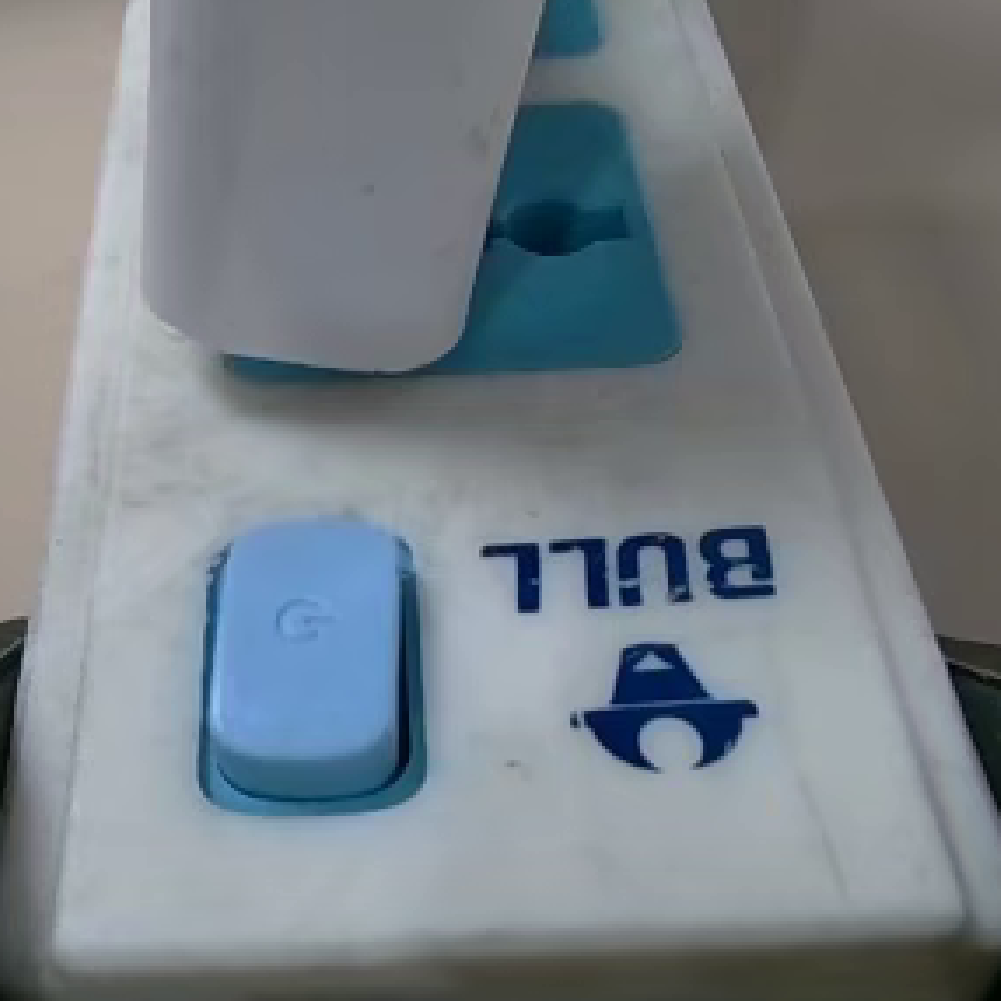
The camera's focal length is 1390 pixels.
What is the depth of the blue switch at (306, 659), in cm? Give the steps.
True size ≈ 1.1 cm
Endpoints: (211, 659), (404, 659)
Size in pixels = 404 - 211 = 193 px
Distance = focal length * true size / size in pixels = 1390 * 1.1 / 193 = 7.9 cm
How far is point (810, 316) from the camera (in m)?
0.098
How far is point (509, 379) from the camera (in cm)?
9.5
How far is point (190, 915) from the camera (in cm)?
7.2
